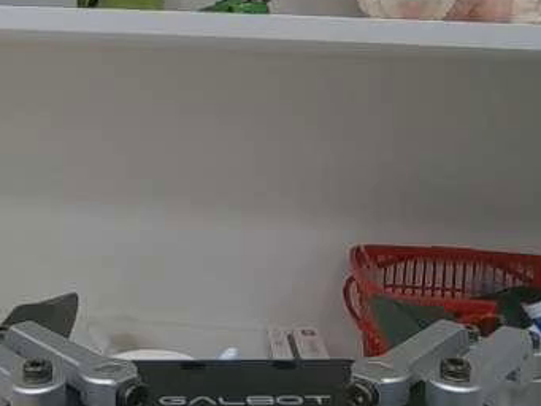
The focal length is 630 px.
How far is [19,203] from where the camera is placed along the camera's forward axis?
0.720 meters

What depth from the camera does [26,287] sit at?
0.741 m

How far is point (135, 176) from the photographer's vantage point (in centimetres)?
71.9

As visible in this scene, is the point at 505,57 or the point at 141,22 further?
the point at 505,57

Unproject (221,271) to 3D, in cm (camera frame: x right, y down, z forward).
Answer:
(-5.9, 8.1, 74.5)

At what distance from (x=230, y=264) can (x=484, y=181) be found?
0.992 feet

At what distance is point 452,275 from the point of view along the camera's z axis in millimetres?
745

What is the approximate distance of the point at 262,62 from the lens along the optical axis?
0.698 metres

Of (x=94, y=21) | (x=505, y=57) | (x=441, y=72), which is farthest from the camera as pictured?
(x=441, y=72)

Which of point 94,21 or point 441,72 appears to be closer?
point 94,21

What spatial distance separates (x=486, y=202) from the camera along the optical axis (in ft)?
2.434

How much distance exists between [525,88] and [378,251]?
0.241m

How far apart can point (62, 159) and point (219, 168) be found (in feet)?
0.608

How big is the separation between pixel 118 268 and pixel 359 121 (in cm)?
33.0

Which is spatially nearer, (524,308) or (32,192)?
(524,308)

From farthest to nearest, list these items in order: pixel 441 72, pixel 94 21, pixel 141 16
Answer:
pixel 441 72
pixel 94 21
pixel 141 16

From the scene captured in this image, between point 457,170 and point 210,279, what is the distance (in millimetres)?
309

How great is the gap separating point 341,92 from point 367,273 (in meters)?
0.200

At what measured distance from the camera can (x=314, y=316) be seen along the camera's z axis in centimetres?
76.0

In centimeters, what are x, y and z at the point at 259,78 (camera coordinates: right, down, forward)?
(-1.3, -14.0, 70.1)

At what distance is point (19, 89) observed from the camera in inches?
27.27

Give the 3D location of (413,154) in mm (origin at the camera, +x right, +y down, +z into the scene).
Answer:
(159, -55, 727)

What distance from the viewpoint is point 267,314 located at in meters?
0.758
